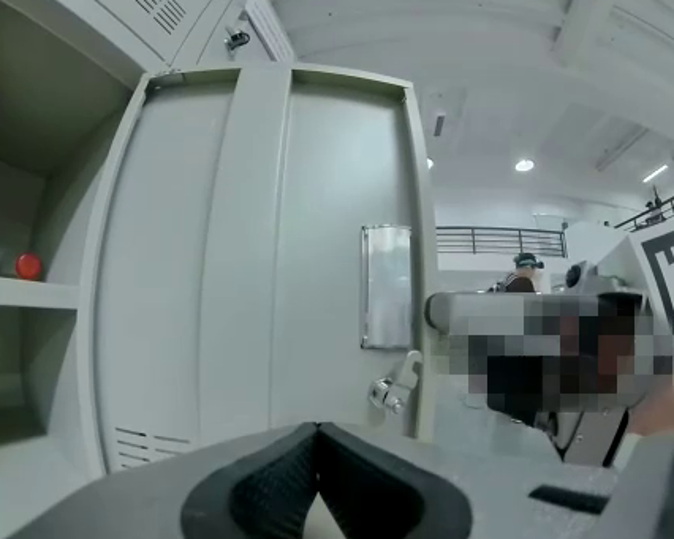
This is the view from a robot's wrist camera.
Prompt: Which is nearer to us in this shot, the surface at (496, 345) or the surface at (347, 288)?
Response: the surface at (496, 345)

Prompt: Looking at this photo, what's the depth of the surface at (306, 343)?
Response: 0.150 meters

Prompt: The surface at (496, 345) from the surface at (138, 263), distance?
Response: 0.246 meters

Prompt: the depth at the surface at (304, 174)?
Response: 0.176 meters

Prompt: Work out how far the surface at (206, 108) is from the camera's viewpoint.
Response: 0.178 meters

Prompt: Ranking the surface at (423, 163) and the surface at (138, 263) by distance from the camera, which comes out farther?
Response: the surface at (423, 163)

